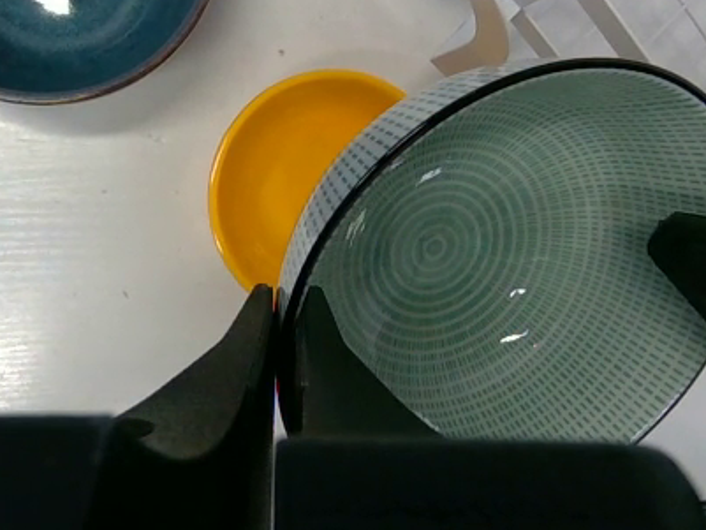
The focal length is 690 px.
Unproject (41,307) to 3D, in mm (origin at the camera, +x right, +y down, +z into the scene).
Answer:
(-148, 20, 321)

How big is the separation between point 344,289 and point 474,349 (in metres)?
0.044

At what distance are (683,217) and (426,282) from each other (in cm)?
6.5

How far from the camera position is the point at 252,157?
30.7 centimetres

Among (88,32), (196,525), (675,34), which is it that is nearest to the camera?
(196,525)

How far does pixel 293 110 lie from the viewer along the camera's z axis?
1.007 ft

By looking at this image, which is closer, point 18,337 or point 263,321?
point 263,321

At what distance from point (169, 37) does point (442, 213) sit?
0.492ft

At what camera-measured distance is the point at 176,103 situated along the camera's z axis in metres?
0.328

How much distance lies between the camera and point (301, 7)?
34.2 cm

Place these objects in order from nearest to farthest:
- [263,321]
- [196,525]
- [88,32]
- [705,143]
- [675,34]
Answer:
[196,525], [263,321], [705,143], [88,32], [675,34]

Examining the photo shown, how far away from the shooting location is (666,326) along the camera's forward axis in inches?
6.92

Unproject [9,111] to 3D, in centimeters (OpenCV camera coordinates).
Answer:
(-15.9, -7.1, 30.6)

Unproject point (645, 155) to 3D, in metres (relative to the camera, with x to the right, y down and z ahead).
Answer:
(0.066, -0.025, 0.158)

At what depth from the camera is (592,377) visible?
0.184 m

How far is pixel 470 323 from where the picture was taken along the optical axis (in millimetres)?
192

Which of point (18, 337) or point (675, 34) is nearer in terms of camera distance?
point (18, 337)

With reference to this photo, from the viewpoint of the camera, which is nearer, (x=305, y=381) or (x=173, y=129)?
(x=305, y=381)

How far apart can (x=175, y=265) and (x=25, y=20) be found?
13.2cm

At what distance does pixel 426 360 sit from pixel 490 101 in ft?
0.237

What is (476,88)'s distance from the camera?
11.8cm

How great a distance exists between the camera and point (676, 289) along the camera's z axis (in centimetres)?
16.2

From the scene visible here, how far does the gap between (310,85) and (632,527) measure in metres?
0.281
